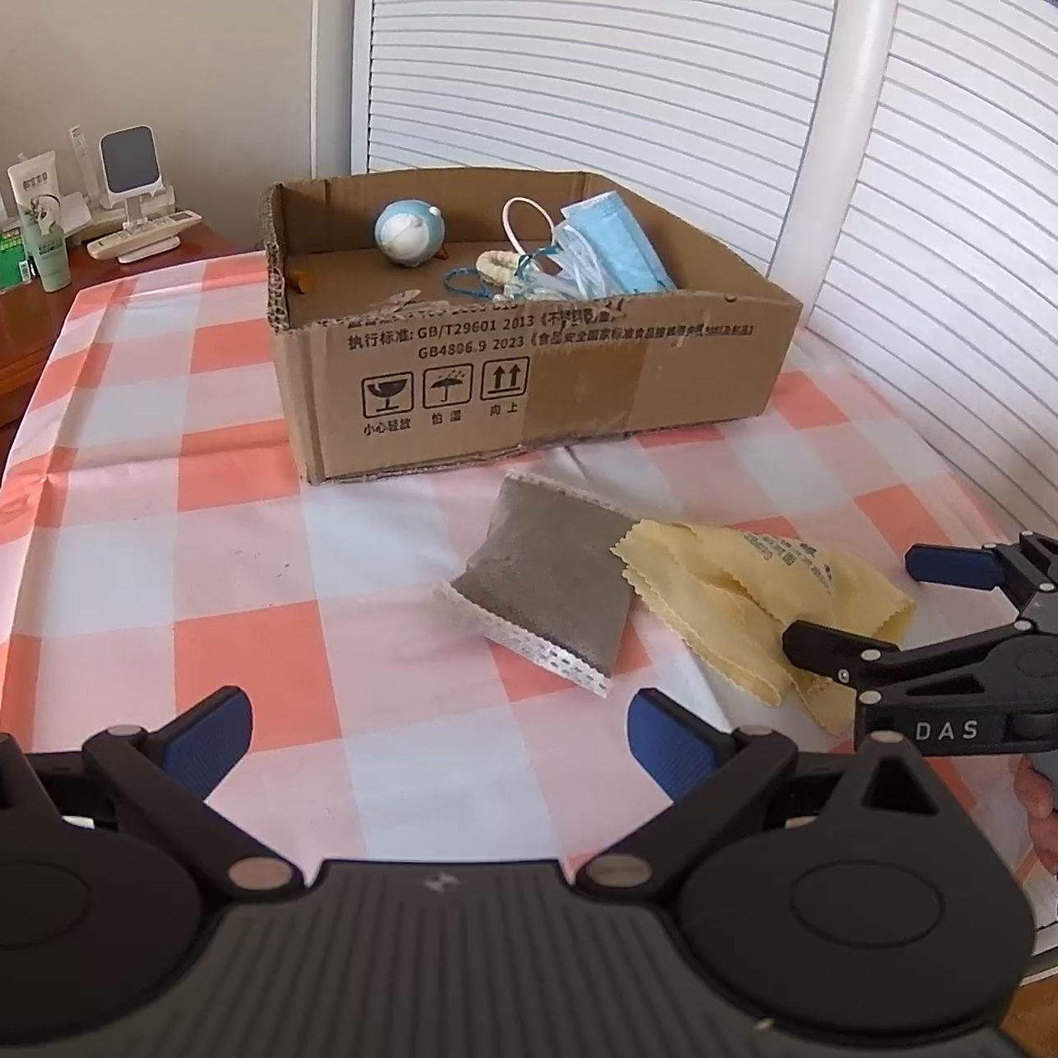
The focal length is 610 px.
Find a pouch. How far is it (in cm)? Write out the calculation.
Pixel: (549, 576)
Edges: (486, 538), (627, 614)
Apparent span = sqrt((627 - 486)^2 + (614 - 538)^2) = 160 px
Physical span: about 5.7 cm
Distance = focal length * physical span / apparent span = 610 * 5.7 / 160 = 21.7 cm
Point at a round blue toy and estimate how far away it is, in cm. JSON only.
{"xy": [409, 234], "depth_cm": 35.3}
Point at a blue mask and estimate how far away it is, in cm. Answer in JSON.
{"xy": [614, 244], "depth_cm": 29.2}
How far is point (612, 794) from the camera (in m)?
0.17
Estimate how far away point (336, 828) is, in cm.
16.3
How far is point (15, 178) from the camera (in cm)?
40.6
